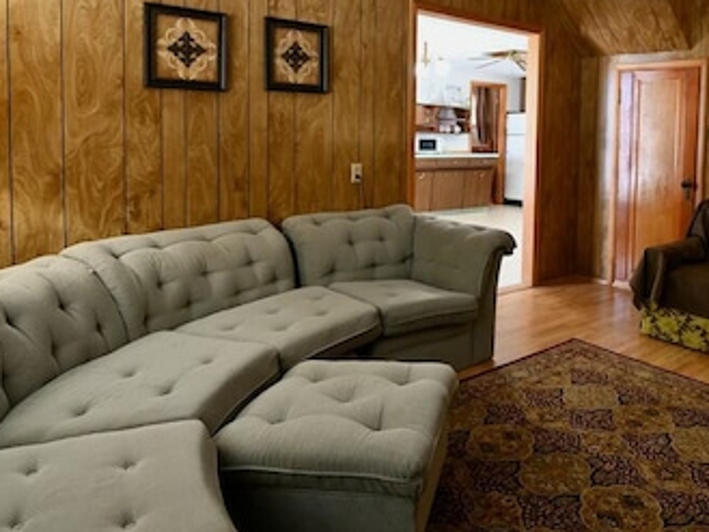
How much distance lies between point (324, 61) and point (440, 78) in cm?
711

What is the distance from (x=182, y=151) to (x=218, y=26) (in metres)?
0.69

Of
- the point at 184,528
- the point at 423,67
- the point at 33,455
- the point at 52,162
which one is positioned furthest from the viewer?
the point at 423,67

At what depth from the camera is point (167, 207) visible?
10.7 feet

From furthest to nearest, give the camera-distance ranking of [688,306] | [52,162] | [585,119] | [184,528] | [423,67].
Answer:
[423,67], [585,119], [688,306], [52,162], [184,528]

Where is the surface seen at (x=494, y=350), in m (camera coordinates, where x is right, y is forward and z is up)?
(0.85, 3.56, -0.49)

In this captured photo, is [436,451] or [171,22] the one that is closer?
[436,451]

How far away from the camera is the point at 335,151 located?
3.75 m

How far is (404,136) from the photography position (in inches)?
158

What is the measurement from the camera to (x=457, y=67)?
10.1m

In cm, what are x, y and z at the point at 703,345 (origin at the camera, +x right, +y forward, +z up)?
(213, 342, -49)

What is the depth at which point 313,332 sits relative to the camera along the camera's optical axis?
2.64m

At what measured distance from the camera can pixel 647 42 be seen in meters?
4.28

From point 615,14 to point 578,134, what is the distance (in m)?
1.15

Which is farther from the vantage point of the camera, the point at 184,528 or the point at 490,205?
the point at 490,205

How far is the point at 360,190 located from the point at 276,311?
128 cm

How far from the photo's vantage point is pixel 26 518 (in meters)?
1.54

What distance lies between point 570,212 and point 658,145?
986 millimetres

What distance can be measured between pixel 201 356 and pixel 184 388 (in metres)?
0.28

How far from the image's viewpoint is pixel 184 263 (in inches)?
116

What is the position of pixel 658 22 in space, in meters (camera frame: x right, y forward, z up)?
(2.30, 4.05, 1.85)

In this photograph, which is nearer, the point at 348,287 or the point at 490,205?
the point at 348,287

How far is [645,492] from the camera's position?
2.13 metres
